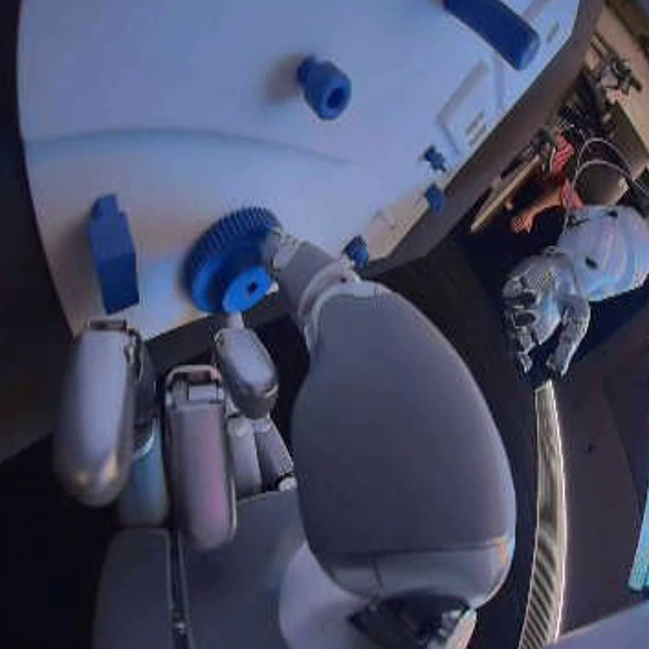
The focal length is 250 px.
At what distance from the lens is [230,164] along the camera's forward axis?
8.8 cm

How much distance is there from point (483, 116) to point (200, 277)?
0.884 ft

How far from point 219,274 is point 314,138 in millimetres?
71

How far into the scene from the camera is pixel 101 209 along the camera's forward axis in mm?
56

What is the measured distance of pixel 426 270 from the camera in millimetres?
1611

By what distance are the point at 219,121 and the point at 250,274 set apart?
67 mm

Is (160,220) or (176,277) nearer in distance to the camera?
(160,220)

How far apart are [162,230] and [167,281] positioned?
1.26 inches

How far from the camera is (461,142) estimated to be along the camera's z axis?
0.662ft

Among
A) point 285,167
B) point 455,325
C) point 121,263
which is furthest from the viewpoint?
point 455,325

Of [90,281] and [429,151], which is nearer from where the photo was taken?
[90,281]

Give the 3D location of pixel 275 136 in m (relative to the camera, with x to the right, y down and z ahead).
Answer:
(-0.018, -0.061, 0.089)

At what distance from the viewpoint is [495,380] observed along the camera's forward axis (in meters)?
1.581

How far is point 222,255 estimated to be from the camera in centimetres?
11.3

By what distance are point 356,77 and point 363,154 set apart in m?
0.051

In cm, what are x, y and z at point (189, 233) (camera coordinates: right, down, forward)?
(-6.1, -3.4, 10.1)

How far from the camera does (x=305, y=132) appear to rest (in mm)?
97

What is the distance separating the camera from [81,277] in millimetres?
73

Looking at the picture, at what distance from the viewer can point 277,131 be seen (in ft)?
0.286

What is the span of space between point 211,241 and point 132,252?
5.3 cm

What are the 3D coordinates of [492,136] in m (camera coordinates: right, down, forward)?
(0.239, -0.213, 0.271)

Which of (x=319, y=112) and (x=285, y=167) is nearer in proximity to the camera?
(x=319, y=112)

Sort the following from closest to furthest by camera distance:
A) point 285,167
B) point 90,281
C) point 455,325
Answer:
point 90,281
point 285,167
point 455,325
